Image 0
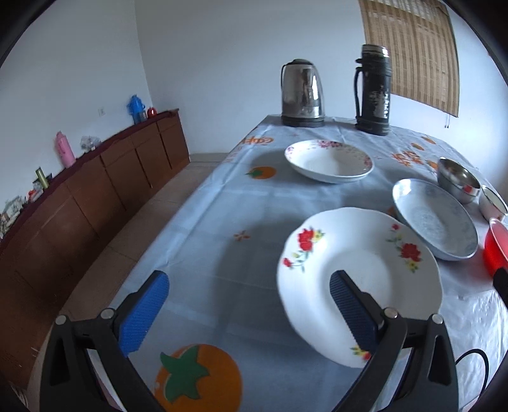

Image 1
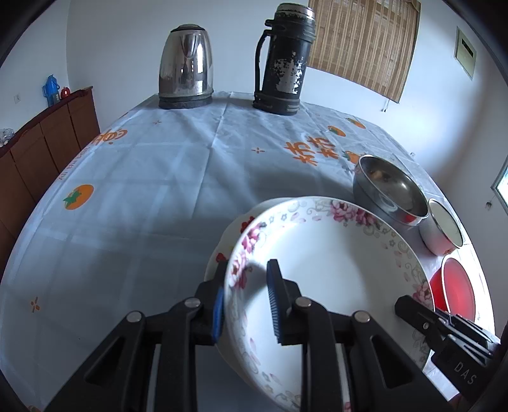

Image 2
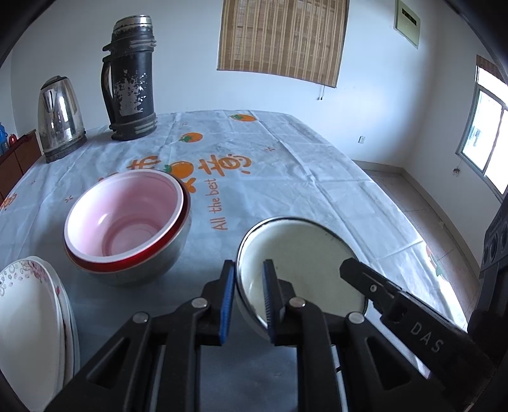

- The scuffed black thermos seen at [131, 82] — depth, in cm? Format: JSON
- {"value_cm": 30.5}
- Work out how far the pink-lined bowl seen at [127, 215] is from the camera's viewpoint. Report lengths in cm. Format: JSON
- {"value_cm": 18.5}
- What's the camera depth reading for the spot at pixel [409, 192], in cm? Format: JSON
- {"value_cm": 213.0}
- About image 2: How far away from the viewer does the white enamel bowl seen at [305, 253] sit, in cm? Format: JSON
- {"value_cm": 16.1}
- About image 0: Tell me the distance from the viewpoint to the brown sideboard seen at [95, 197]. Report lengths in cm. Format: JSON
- {"value_cm": 129.1}
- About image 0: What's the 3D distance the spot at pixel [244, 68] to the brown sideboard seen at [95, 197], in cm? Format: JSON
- {"value_cm": 187.1}
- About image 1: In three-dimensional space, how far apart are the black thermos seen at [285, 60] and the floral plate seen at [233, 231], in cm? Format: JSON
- {"value_cm": 46.0}
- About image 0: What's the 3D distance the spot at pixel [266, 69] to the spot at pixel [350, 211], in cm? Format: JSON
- {"value_cm": 193.7}
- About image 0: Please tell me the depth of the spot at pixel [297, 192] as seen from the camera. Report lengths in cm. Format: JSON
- {"value_cm": 30.3}
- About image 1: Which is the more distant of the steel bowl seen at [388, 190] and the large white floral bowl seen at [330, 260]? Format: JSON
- {"value": "steel bowl"}
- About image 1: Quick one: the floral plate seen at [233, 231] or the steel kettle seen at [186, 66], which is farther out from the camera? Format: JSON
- {"value": "steel kettle"}
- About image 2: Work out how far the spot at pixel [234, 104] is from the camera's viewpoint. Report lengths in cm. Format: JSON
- {"value_cm": 155.2}
